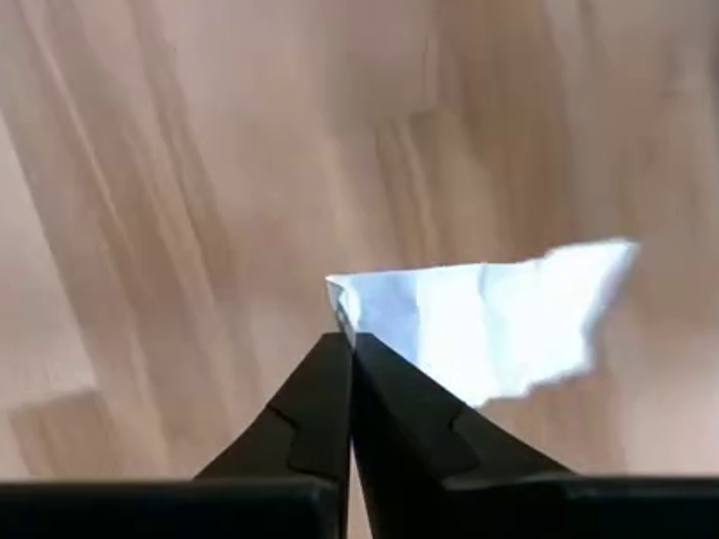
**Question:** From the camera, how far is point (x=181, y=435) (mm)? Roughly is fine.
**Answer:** 189 mm

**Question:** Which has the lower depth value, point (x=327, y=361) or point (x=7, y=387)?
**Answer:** point (x=327, y=361)

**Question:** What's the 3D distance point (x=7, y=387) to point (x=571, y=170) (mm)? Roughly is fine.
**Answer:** 197 mm

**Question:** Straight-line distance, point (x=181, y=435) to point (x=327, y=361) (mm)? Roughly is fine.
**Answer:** 120 mm

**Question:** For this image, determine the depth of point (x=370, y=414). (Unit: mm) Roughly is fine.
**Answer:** 84 mm

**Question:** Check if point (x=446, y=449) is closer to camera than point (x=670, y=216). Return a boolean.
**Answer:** true

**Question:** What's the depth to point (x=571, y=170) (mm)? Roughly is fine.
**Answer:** 194 mm

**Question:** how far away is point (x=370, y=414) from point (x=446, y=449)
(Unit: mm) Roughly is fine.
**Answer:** 21 mm

